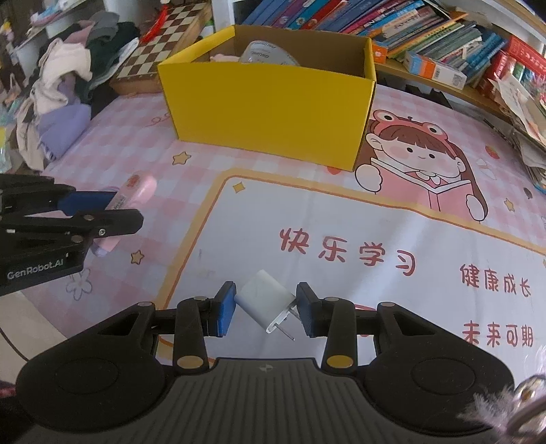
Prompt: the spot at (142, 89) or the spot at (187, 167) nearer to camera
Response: The spot at (187, 167).

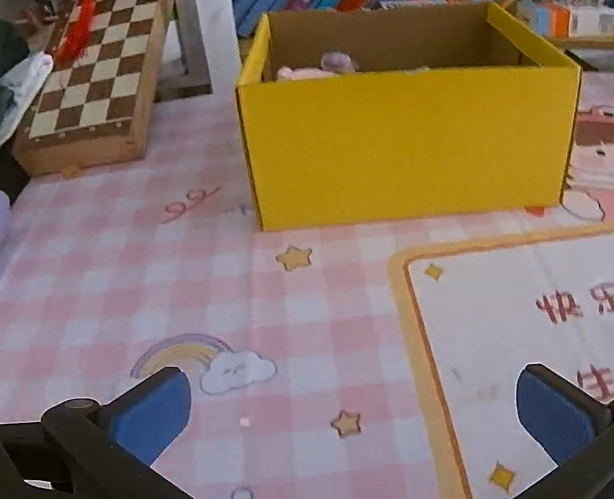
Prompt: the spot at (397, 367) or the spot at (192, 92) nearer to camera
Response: The spot at (397, 367).

